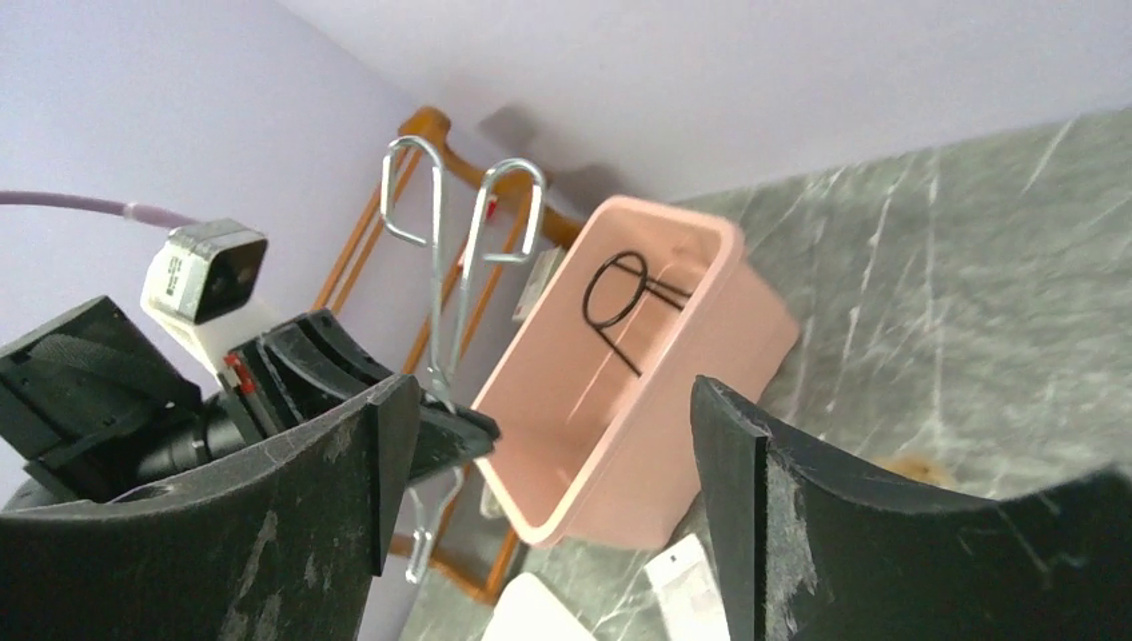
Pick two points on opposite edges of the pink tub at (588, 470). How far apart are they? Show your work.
Actual size: about 28.5 cm
Opposite edges: (525, 541), (729, 222)
Size in pixels = sqrt((729 - 525)^2 + (541 - 222)^2) = 379 px
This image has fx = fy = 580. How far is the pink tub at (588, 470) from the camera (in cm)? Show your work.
Depth = focal length * actual size / size in pixels = 580 * 28.5 / 379 = 43.6 cm
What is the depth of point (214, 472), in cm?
8.8
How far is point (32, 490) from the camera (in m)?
0.30
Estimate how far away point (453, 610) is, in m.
0.71
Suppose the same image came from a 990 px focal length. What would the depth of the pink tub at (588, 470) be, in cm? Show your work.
Depth = focal length * actual size / size in pixels = 990 * 28.5 / 379 = 74.4 cm
